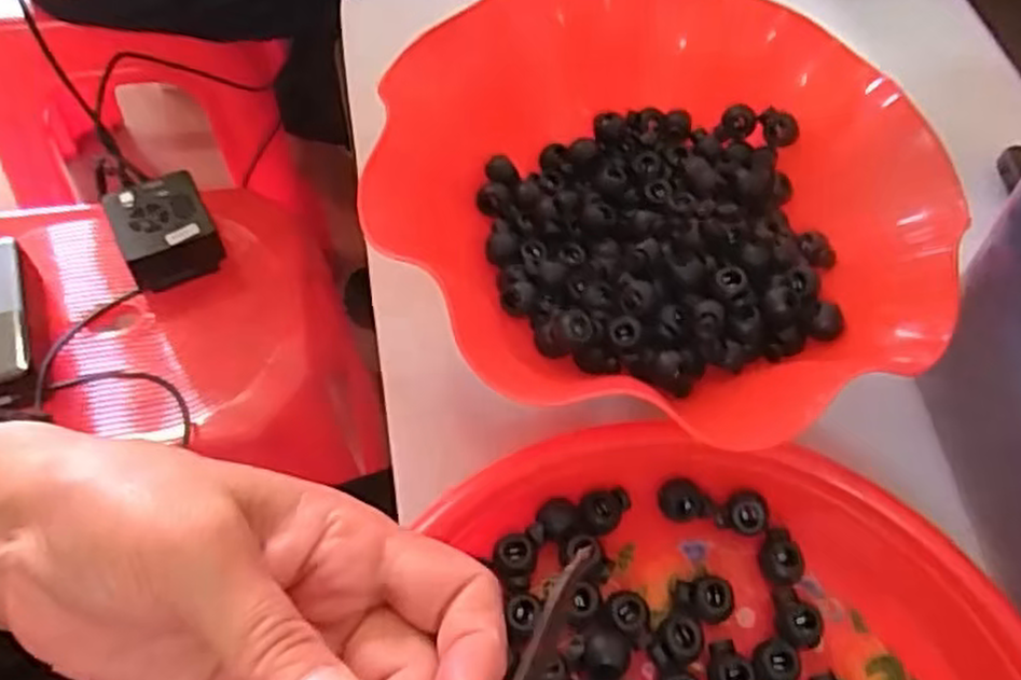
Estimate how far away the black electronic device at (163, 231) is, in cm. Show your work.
Endpoints: (144, 180), (185, 283)
Actual span ≈ 9.4 cm
Apparent span = sqrt((185 - 144)^2 + (283 - 180)^2) = 111 px
Focal length ≈ 820 px
Depth = focal length * actual span / apparent span = 820 * 9.4 / 111 = 69.4 cm
